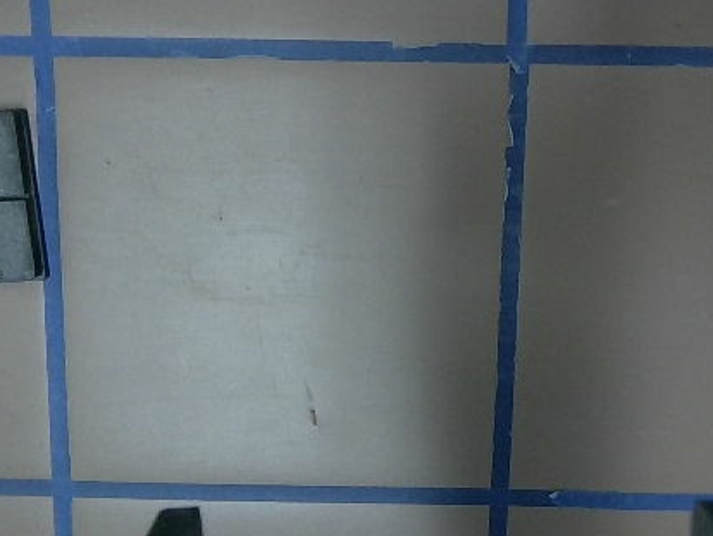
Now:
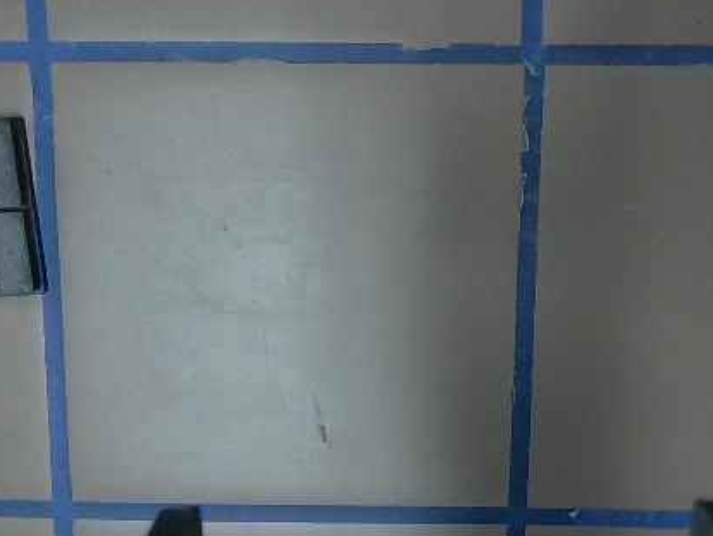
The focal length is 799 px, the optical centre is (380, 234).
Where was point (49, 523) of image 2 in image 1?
[48, 501]
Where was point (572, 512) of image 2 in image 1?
[552, 494]
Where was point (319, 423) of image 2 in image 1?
[309, 406]
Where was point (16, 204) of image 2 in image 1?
[19, 193]
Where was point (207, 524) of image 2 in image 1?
[203, 509]
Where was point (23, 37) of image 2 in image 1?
[27, 32]
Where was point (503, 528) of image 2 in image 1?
[486, 508]
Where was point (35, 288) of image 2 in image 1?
[37, 274]
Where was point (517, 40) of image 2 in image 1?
[503, 40]
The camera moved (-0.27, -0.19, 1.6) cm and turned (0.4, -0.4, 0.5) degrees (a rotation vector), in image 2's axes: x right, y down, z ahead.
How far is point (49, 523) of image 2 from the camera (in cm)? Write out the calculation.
Match in image 1: (48, 501)
Lens distortion: small
With the camera's turn undone = (48, 501) rotated by (-0.4, 0.4, -0.5) degrees = (56, 509)
Disparity in y = 509 - 523 = -14 px
Pixels from centre = 509 - 234 = 275 px
Depth = (focal length · move down - pixels from centre · move ahead) / disparity = (799 · (-0.19) - 275 · 1.6) / (-14) = (-151.81 - 440) / (-14) = -591.81 / (-14) = 42.3 cm
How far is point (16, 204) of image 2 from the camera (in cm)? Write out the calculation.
Match in image 1: (19, 193)
Lens distortion: small
With the camera's turn undone = (19, 193) rotated by (-0.4, 0.4, -0.5) degrees = (25, 202)
Disparity in x = 25 - 16 = 9 px, too small to triangulate
Depth by eye ≈ 39.1 cm
